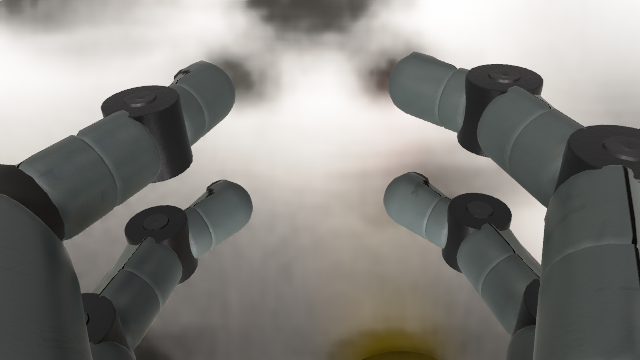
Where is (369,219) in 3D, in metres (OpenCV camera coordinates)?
(0.023, 0.018, 0.223)

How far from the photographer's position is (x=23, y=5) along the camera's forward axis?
16.7cm

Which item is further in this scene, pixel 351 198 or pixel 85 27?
pixel 351 198

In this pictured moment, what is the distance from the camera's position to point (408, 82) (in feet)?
0.379

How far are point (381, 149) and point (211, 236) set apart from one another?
3.66 inches

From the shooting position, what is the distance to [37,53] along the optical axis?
17.7 centimetres

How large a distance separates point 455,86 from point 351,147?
9.5cm

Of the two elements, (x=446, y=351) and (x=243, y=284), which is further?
(x=446, y=351)

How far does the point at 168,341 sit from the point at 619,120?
251 mm

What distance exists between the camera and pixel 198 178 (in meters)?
0.209

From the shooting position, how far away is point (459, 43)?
17.6cm

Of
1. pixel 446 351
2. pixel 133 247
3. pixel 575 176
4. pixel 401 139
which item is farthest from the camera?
pixel 446 351

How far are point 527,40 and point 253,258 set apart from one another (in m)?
0.154

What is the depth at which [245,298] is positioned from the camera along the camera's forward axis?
0.253 m

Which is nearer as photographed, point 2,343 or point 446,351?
point 2,343

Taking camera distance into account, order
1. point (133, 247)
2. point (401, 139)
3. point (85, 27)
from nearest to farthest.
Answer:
point (133, 247)
point (85, 27)
point (401, 139)

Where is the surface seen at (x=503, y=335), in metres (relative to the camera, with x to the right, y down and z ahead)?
(0.104, 0.088, 0.272)

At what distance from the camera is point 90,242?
23.0 cm

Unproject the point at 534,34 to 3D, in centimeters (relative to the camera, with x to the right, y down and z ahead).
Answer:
(7.8, -5.3, 17.4)

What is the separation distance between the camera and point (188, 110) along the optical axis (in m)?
0.107

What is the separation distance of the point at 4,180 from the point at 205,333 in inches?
8.36

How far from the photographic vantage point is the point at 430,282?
247 mm

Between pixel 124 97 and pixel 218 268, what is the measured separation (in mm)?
151
